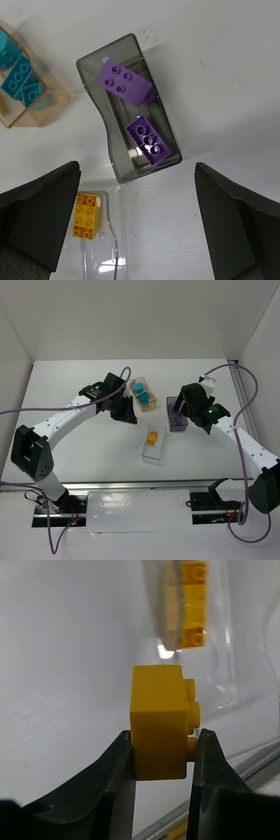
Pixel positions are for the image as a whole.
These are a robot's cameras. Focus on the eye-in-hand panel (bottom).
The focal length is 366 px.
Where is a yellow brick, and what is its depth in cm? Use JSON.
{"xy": [159, 718], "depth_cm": 12.4}
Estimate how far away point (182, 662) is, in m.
0.308
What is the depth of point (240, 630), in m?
0.321
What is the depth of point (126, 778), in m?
0.117
